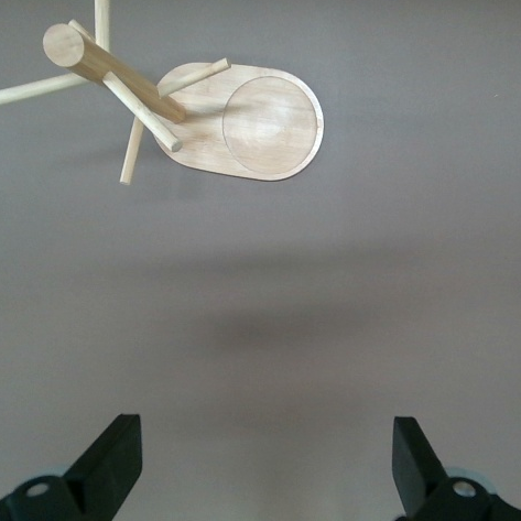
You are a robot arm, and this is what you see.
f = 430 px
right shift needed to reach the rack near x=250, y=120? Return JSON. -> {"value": false}
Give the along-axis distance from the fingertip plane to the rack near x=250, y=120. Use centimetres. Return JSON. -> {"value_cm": 39.1}
